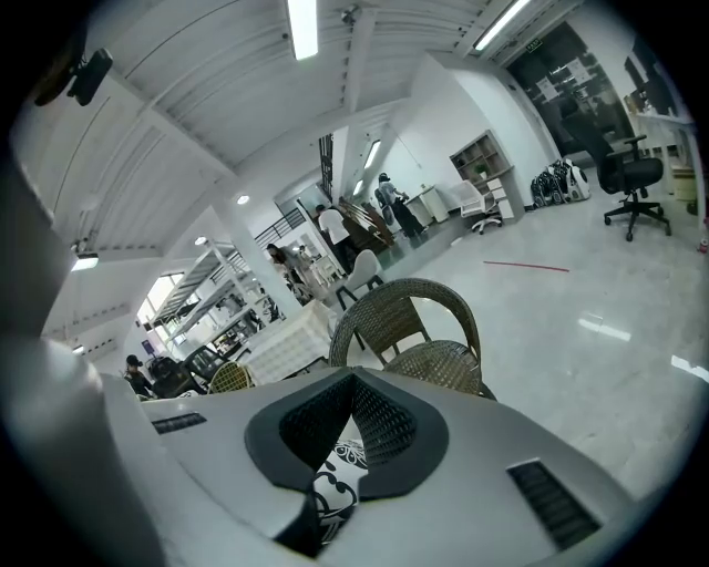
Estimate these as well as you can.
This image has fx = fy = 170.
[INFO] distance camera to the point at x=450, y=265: 75.9 inches
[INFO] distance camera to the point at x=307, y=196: 275.5 inches
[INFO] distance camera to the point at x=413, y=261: 99.0 inches
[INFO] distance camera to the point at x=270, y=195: 242.1 inches
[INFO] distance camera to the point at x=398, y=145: 121.2 inches
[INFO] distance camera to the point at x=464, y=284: 56.3 inches
